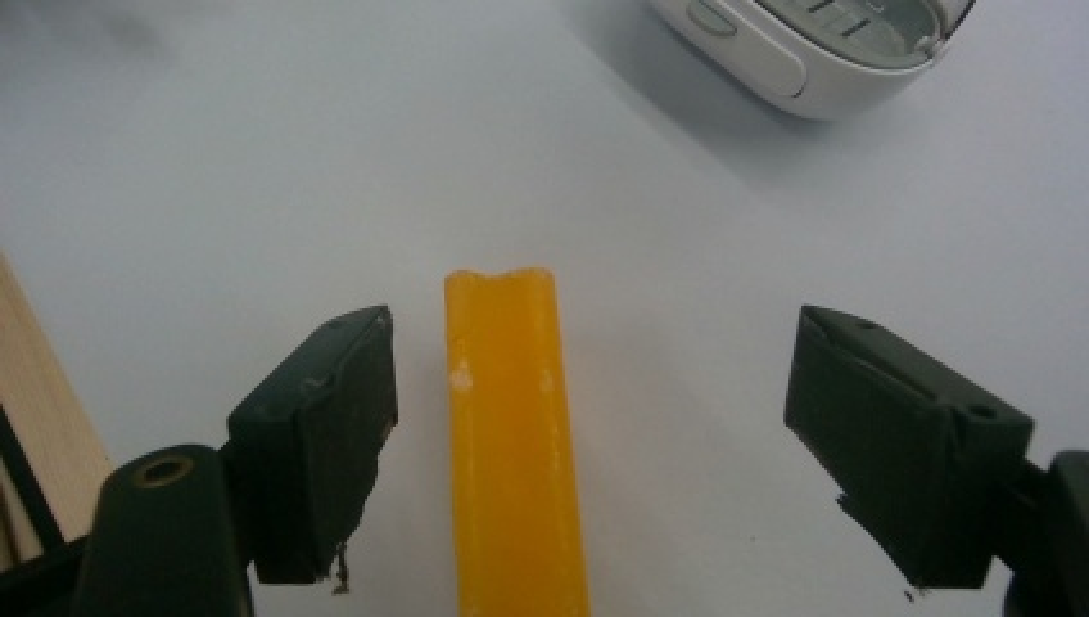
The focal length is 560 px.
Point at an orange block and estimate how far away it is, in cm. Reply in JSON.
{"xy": [514, 435], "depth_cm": 12.9}
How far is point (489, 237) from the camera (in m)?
0.22
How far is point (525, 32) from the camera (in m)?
0.25
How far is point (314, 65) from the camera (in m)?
0.24
